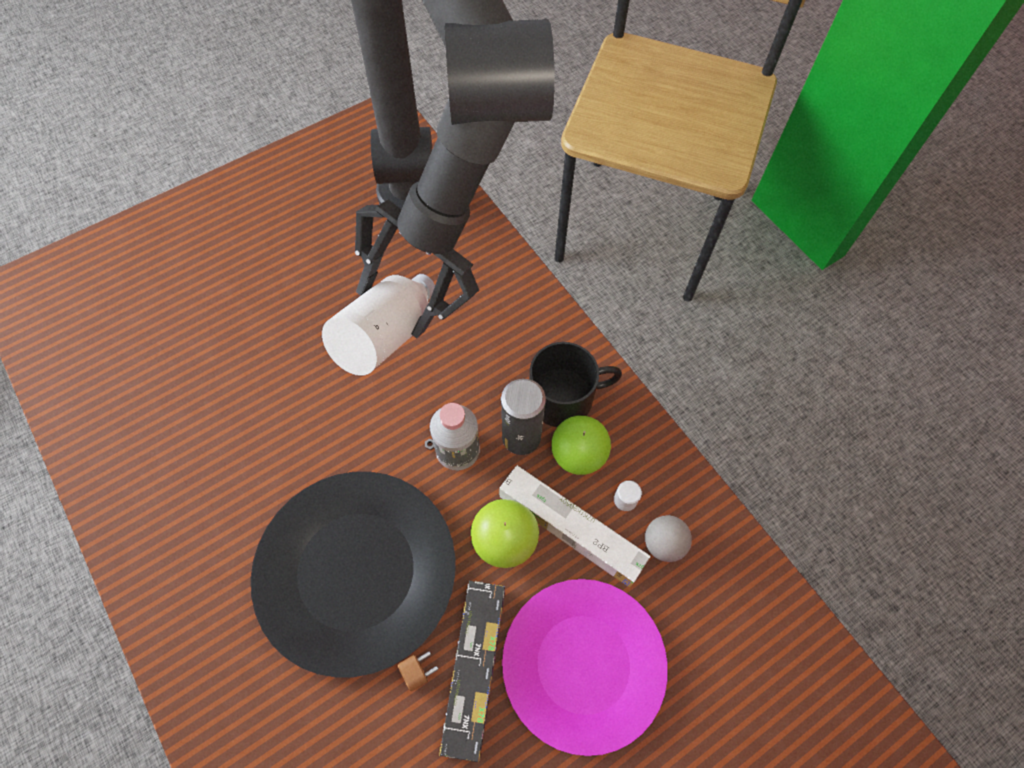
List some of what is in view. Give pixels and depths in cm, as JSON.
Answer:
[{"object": "box", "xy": [575, 527], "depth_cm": 90.8}, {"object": "ball", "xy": [668, 538], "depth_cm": 88.5}]

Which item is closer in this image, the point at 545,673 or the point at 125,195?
the point at 545,673

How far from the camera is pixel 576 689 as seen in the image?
0.858m

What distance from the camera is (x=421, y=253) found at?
1131 millimetres

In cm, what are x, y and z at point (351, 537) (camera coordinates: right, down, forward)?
(-20.5, 19.6, 93.4)

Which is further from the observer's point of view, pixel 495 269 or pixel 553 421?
pixel 495 269

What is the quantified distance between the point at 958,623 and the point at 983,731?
224mm

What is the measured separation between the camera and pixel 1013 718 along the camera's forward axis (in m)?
1.589

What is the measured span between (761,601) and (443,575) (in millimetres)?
396

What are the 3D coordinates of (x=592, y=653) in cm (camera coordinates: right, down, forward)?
(9.6, 32.3, 87.6)

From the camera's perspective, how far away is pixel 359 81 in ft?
7.889

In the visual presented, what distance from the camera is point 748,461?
184.1 cm

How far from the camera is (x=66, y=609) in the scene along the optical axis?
167.3cm

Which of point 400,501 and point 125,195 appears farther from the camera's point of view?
point 125,195

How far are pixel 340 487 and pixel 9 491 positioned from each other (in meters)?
1.319

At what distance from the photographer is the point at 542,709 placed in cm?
84.3

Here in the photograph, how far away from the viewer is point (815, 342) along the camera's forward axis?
1992 millimetres

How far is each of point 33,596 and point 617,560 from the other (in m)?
1.491
